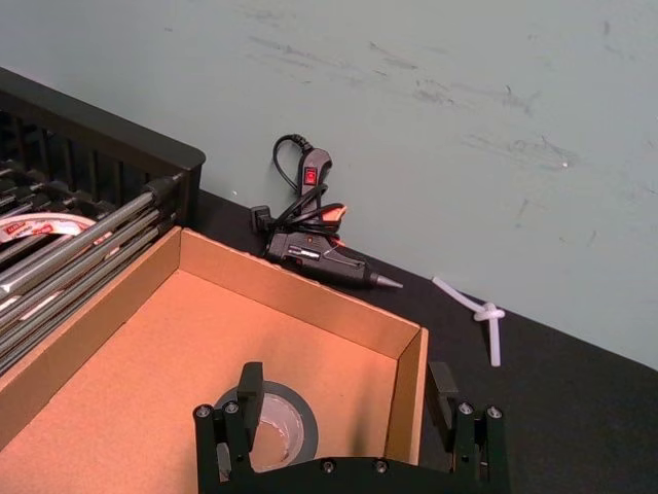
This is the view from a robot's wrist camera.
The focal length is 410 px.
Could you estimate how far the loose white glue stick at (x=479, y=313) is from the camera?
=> Around 37.1 centimeters
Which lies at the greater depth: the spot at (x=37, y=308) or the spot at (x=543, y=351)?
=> The spot at (x=543, y=351)
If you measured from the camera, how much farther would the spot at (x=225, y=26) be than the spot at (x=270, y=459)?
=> Around 10.0 centimeters
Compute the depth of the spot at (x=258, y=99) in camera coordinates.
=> Around 35.4 centimeters
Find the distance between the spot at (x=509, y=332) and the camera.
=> Around 37.8 centimeters
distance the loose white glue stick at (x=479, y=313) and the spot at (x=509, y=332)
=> Around 3.7 centimeters
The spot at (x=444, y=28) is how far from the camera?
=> Around 28.6 centimeters
